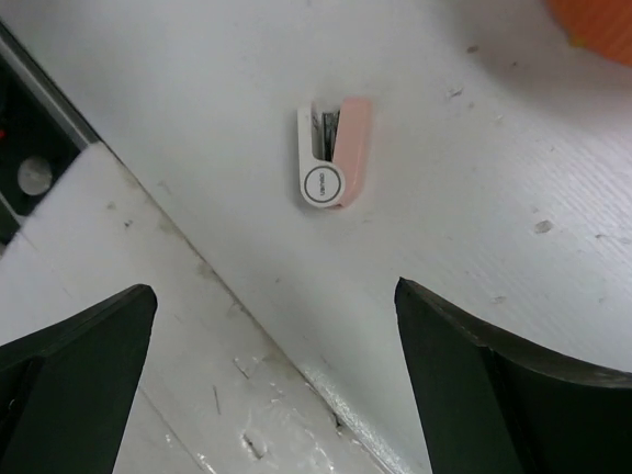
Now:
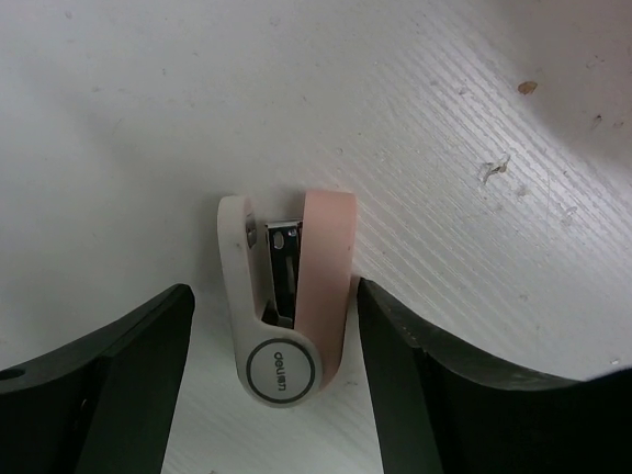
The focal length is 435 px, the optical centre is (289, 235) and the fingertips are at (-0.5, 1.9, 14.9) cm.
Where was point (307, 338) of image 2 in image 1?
[338, 168]
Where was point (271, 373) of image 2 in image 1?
[317, 185]
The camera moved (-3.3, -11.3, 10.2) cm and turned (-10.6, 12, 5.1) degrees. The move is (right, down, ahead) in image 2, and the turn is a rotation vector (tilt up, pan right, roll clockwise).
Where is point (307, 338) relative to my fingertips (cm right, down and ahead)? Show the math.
Same point in image 1: (338, 168)
Lens distortion: small
With the camera's turn undone = (338, 168) rotated by (10.6, -12, -5.1) degrees = (236, 82)
Shift in y = 82 − 338 = -256 px
Pixels from centre = 82 − 235 = -153 px
Depth = (focal length × move down − pixels from centre × move ahead) / shift = (435 × (-11.3) − (-153) × 10.2) / (-256) = (-4915.5 − (-1560.6)) / (-256) = -3354.9 / (-256) = 13.1 cm
Right of the camera = (x − centre x) × depth / focal length = (307 − 289) × 13.1 / 435 = 0.5 cm
Down from the camera = (y − centre y) × depth / focal length = (338 − 235) × 13.1 / 435 = 3.1 cm
Offset = (right, down, depth) − fingertips = (0.5, 3.1, 13.1) − (-0.5, 1.9, 14.9) = (1.0, 1.2, -1.8) cm
Between the fingers? yes
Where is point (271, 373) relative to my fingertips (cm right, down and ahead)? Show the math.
Same point in image 1: (317, 185)
Lens distortion: small
With the camera's turn undone = (317, 185) rotated by (10.6, -12, -5.1) degrees = (216, 101)
Shift in y = 101 − 373 = -272 px
Pixels from centre = 101 − 235 = -134 px
Depth = (focal length × move down − pixels from centre × move ahead) / shift = (435 × (-11.3) − (-134) × 10.2) / (-272) = (-4915.5 − (-1366.8)) / (-272) = -3548.7 / (-272) = 13.0 cm
Right of the camera = (x − centre x) × depth / focal length = (271 − 289) × 13.0 / 435 = -0.5 cm
Down from the camera = (y − centre y) × depth / focal length = (373 − 235) × 13.0 / 435 = 4.1 cm
Offset = (right, down, depth) − fingertips = (-0.5, 4.1, 13.0) − (-0.5, 1.9, 14.9) = (0.0, 2.2, -1.9) cm
Between the fingers? maybe
